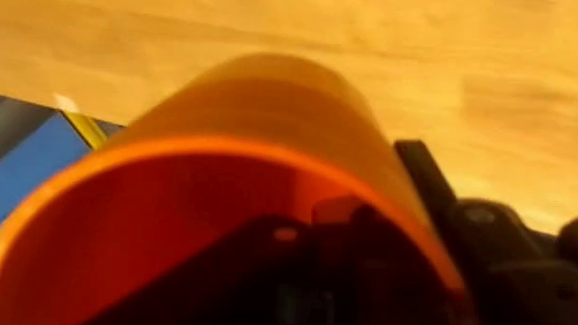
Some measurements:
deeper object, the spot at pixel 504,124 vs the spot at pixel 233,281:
spot at pixel 504,124
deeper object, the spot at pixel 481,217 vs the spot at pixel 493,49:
spot at pixel 493,49
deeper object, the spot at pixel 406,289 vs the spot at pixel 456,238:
spot at pixel 456,238
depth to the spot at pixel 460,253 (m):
0.123
